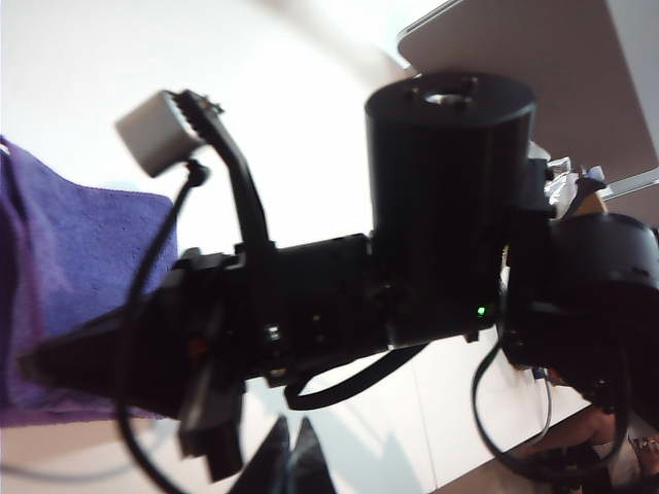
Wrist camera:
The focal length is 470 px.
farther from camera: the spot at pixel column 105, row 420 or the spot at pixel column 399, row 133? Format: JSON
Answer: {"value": "spot at pixel column 105, row 420"}
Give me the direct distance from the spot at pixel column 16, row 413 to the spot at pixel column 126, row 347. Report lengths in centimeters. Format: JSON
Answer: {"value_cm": 11.3}
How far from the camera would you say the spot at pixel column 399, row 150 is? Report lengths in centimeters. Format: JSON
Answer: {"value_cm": 16.9}
